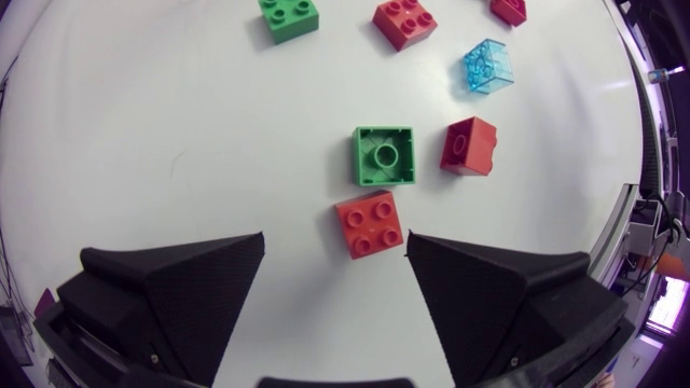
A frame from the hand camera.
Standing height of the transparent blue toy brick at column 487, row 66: 1.2 in.
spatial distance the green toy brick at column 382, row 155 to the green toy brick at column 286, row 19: 4.0 in.
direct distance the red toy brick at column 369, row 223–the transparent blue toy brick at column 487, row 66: 5.2 in.
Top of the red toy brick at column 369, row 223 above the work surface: 0.9 in.
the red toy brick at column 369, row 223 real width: 1.2 in.
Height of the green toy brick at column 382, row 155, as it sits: 1.0 in.
